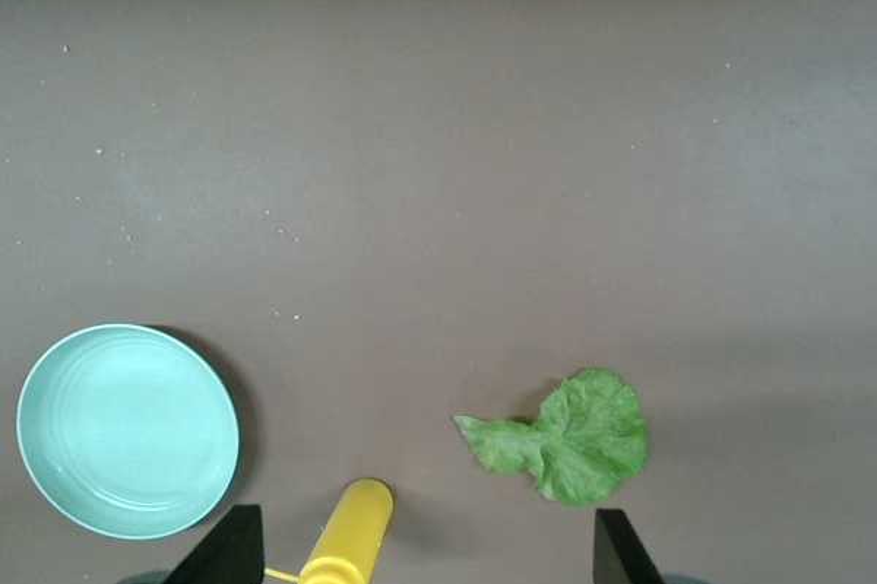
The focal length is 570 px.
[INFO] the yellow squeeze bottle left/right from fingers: left by 8 centimetres
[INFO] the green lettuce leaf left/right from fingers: right by 11 centimetres
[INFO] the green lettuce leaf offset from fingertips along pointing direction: 33 centimetres
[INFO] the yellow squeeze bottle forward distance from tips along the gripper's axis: 20 centimetres
